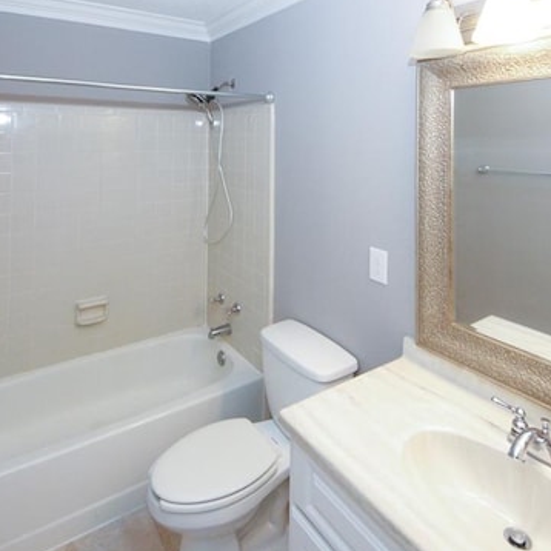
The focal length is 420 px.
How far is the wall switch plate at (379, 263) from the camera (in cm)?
149.9
